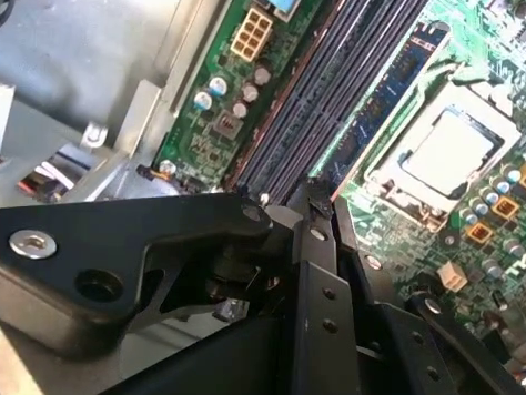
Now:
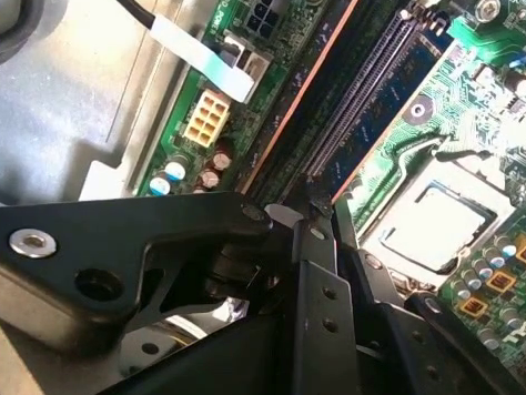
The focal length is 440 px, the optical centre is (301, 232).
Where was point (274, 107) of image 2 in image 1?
[311, 26]
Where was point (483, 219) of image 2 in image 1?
[491, 144]
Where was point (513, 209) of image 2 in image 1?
[519, 135]
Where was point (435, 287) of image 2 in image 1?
[445, 213]
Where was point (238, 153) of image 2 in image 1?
[274, 74]
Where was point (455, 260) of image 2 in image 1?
[465, 185]
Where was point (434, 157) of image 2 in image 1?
[450, 81]
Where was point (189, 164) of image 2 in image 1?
[229, 84]
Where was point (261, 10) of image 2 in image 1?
out of view
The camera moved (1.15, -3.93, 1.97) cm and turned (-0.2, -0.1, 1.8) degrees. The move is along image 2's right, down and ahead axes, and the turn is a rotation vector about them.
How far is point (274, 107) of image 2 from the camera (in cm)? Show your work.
Match in image 1: (311, 26)
Lens distortion: small
With the camera's turn undone = (311, 26) rotated by (0.2, 0.1, -1.8) degrees = (305, 24)
Shift in y = 24 - 107 = -83 px
Pixels from centre = 24 - 232 = -208 px
Depth = (focal length * move down - pixels from centre * move ahead) / shift = (440 * (-3.93) - (-208) * 1.97) / (-83) = (-1729.2 - (-409.76)) / (-83) = -1319.44 / (-83) = 15.9 cm
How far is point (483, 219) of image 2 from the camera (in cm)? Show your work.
Match in image 1: (491, 144)
Lens distortion: small
With the camera's turn undone = (491, 144) rotated by (0.2, 0.1, -1.8) degrees = (489, 136)
Shift in y = 136 - 219 = -83 px
Pixels from centre = 136 - 232 = -96 px
Depth = (focal length * move down - pixels from centre * move ahead) / shift = (440 * (-3.93) - (-96) * 1.97) / (-83) = (-1729.2 - (-189.12)) / (-83) = -1540.08 / (-83) = 18.6 cm
